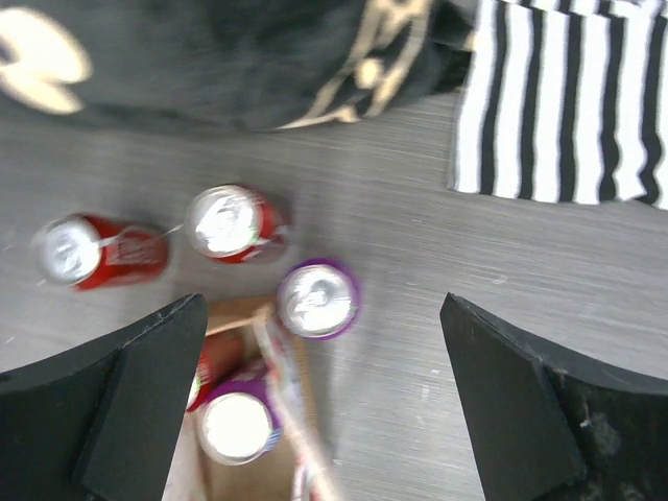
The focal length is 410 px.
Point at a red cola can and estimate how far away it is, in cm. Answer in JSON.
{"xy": [85, 251], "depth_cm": 32.4}
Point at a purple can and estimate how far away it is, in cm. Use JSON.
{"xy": [240, 425], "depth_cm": 31.1}
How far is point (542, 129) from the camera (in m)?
0.40
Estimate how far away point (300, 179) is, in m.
0.43
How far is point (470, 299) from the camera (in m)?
0.41
